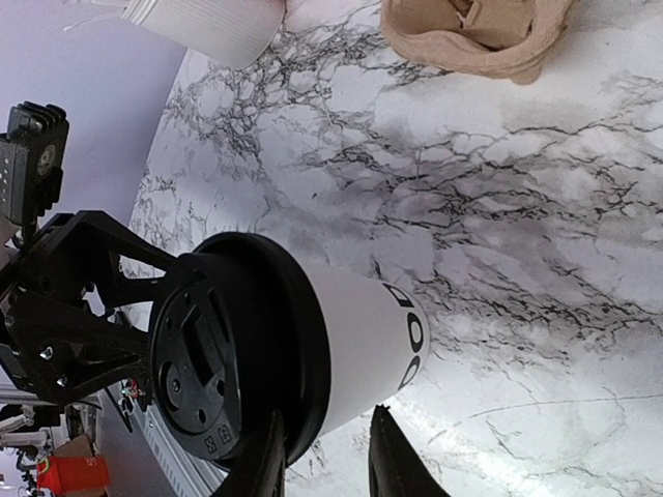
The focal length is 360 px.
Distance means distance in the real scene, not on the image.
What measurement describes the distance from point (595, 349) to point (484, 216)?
0.285 feet

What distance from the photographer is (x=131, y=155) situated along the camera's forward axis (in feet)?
1.934

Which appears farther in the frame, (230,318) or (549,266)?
(549,266)

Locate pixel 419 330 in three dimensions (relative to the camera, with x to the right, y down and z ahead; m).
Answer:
(0.047, 0.042, 0.168)

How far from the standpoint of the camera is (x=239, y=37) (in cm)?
32.7

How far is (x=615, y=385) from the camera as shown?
112mm

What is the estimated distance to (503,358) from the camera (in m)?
0.152

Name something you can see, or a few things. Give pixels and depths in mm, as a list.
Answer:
- coffee [352,343]: 114 mm

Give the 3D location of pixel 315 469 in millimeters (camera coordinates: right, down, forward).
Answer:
(-5, 157, 217)

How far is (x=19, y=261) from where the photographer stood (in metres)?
0.143

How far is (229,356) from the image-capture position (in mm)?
93

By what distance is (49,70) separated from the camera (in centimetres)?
43.4

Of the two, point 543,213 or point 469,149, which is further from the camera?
point 469,149

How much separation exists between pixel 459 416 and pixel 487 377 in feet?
0.086

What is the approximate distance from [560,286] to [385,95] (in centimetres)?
16.3

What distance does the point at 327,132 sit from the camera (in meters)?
0.260

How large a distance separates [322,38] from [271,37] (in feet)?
0.289

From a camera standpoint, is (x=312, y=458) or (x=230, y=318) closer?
(x=230, y=318)
